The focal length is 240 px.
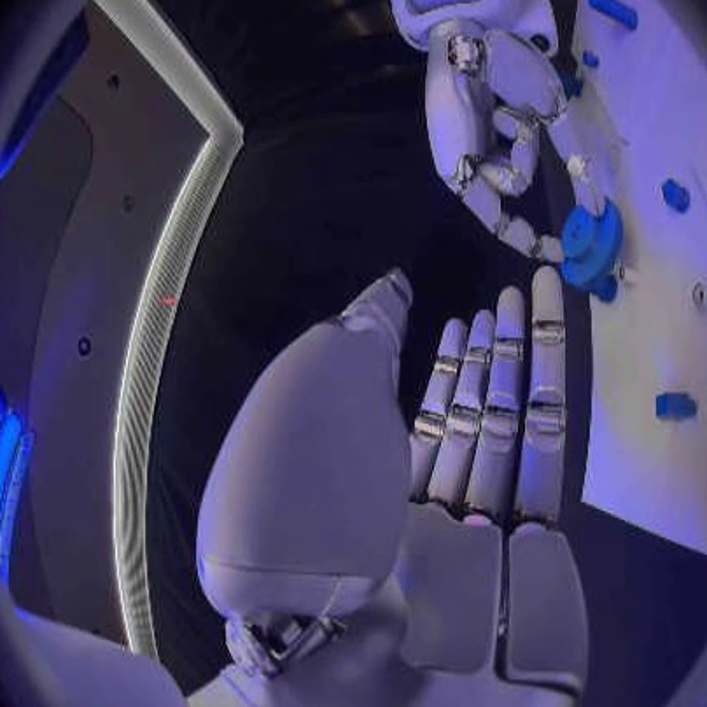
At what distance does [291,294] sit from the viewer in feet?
2.101

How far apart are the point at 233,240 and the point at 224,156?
771 mm

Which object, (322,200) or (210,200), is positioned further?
(210,200)

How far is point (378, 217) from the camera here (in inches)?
23.55

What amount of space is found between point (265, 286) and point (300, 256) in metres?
0.131

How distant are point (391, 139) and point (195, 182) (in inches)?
42.17

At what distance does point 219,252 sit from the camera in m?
0.875

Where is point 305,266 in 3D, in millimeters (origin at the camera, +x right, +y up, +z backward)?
(-137, 195, -650)

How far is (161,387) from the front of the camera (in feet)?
2.695

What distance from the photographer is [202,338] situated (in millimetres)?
763

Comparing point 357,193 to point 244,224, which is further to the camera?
point 244,224

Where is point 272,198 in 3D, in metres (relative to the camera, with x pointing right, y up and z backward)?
(-0.324, 0.483, -0.833)

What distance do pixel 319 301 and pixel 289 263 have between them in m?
0.172

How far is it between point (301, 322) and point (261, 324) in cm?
14.1

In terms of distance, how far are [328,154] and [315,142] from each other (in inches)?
5.58

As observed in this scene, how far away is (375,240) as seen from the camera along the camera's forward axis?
582 mm

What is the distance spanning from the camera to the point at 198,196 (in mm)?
1040

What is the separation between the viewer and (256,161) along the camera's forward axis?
1023mm

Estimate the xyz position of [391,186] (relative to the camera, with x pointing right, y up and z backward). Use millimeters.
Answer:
(101, 385, -614)

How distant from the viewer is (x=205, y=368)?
71.4cm
